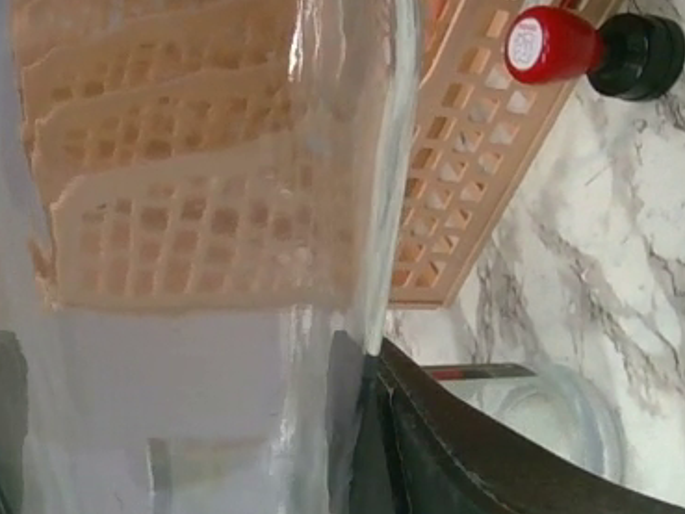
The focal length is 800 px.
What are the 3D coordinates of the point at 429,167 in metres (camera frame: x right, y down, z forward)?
(0.047, -0.050, 0.466)

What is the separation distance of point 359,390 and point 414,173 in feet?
1.153

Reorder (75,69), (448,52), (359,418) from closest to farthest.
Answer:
1. (75,69)
2. (359,418)
3. (448,52)

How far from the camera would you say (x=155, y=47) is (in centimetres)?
9.3

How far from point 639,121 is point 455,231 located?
12.7 centimetres

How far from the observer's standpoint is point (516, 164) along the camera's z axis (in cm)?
48.5

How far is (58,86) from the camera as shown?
9.0 cm

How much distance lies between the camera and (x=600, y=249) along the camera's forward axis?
1.451ft

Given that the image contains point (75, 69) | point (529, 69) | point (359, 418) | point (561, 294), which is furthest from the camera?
point (561, 294)

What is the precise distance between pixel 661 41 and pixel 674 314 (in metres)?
0.127

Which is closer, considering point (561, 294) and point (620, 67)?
point (620, 67)

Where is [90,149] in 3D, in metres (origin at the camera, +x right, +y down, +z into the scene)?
(-0.030, -0.013, 0.093)

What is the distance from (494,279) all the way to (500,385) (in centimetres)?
10.5

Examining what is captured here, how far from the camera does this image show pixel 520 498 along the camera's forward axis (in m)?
0.078

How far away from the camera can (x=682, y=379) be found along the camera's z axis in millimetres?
398

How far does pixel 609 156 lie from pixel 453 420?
1.190ft

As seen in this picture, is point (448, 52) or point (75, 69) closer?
point (75, 69)

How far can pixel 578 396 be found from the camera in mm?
437

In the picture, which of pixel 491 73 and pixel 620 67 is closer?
pixel 620 67

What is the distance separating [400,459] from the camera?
0.099 metres

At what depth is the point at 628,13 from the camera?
40.0 centimetres

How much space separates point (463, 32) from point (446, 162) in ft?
0.269

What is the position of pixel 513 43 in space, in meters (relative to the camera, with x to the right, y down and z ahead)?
(0.077, -0.099, 0.385)
